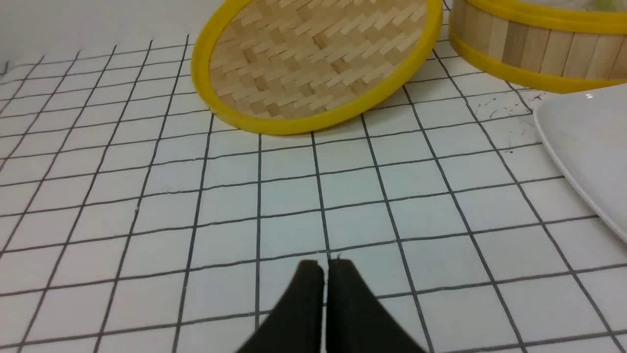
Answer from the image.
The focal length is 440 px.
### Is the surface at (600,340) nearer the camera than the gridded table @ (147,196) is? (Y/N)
Y

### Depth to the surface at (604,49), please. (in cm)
It's about 36.0 cm away.

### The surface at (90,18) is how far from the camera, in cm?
56.1 cm from the camera.

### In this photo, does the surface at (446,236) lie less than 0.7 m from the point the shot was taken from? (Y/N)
Y

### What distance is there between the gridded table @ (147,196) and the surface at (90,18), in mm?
It comes to 337 mm.

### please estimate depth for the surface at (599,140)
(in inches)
Roughly 13.2 in.

